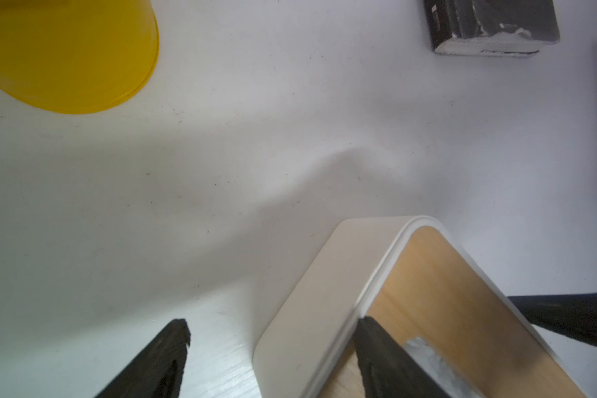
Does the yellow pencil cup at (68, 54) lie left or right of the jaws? left
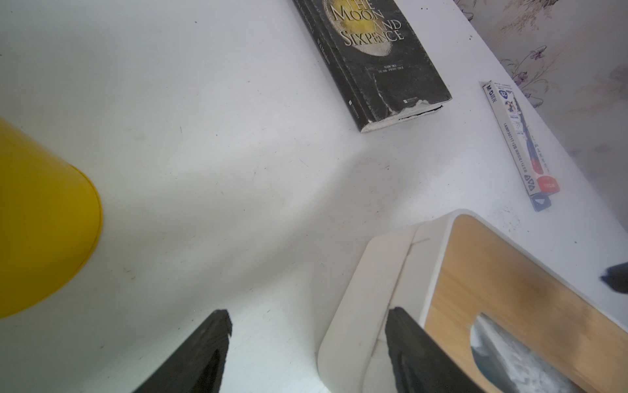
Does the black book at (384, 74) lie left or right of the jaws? right
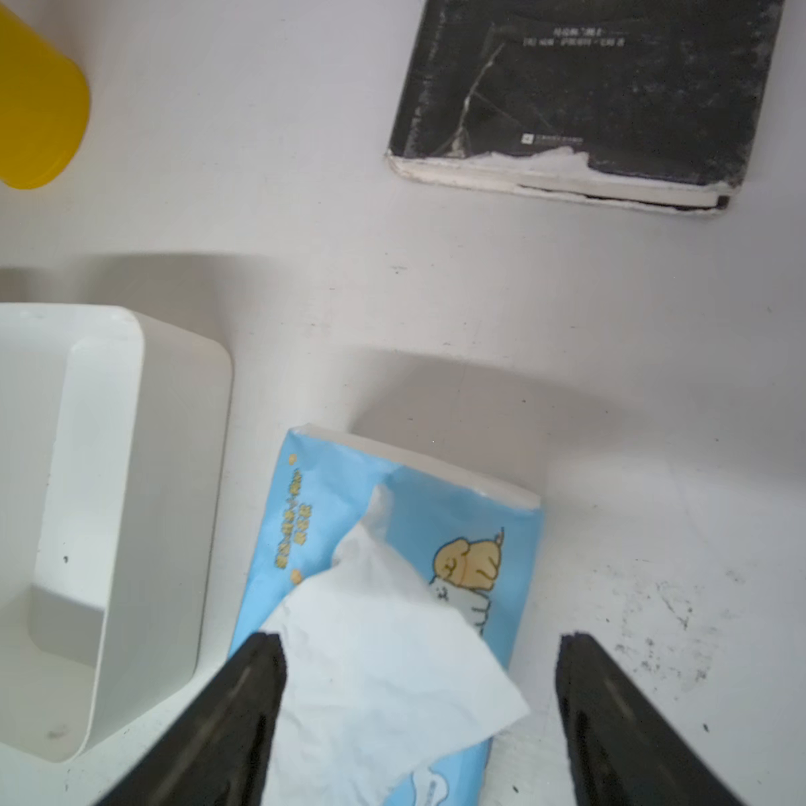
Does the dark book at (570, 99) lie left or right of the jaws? right
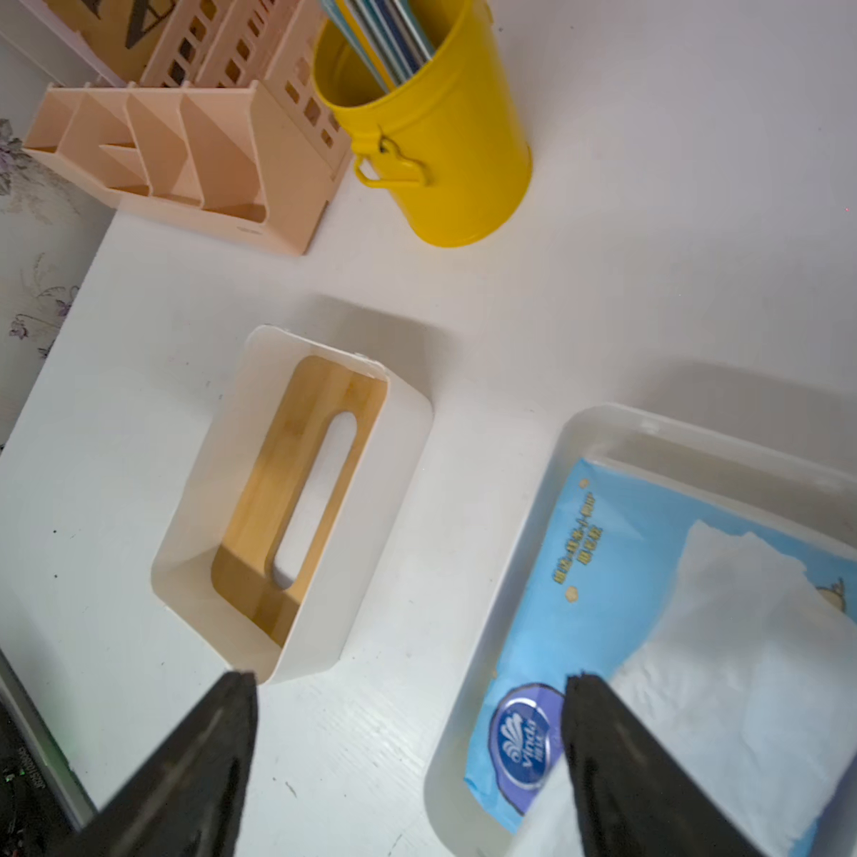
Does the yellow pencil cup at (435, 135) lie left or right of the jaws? right
